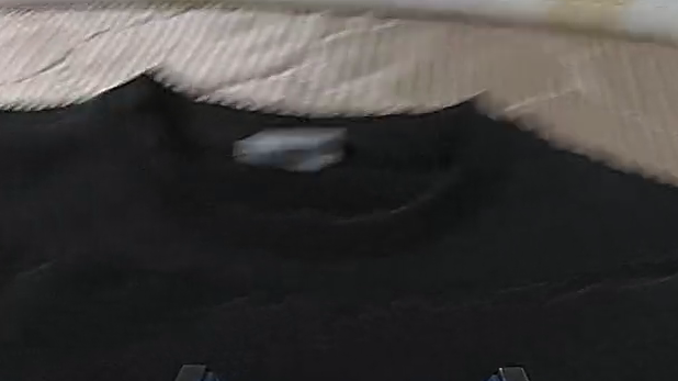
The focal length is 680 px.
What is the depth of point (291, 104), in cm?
33.2
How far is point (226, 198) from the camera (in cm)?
27.1
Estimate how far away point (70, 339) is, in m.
0.223
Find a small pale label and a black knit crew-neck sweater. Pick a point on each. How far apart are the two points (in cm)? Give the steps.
Small pale label: pixel (290, 147), depth ~ 29.1 cm
Black knit crew-neck sweater: pixel (295, 298), depth ~ 23.4 cm
Gap across the image ~ 5.7 cm
Depth gap = 29.1 - 23.4 = 5.7 cm
Total distance = sqrt(gap across the image**2 + depth gap**2) = sqrt(5.7**2 + 5.7**2) = 8.1 cm
